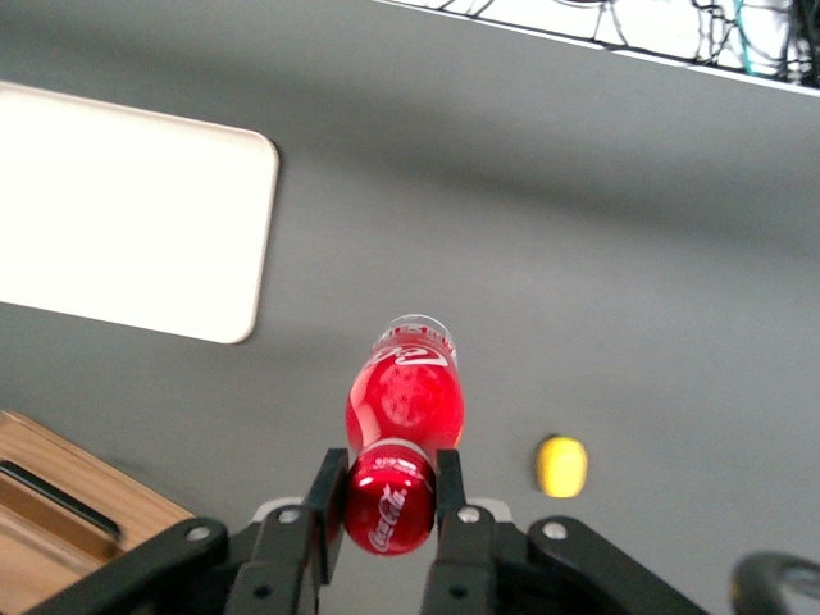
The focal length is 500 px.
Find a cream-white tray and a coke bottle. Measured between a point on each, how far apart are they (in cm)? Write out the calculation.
Cream-white tray: at (122, 217), depth: about 61.7 cm
Coke bottle: at (404, 404), depth: about 18.5 cm
Difference across the image: about 39.5 cm
Depth difference = 61.7 - 18.5 = 43.2 cm
Distance = sqrt(difference across the image^2 + depth difference^2) = sqrt(39.5^2 + 43.2^2) = 58.5 cm
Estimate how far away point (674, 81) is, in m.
0.604
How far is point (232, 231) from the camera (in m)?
0.619
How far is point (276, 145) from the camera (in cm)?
60.9
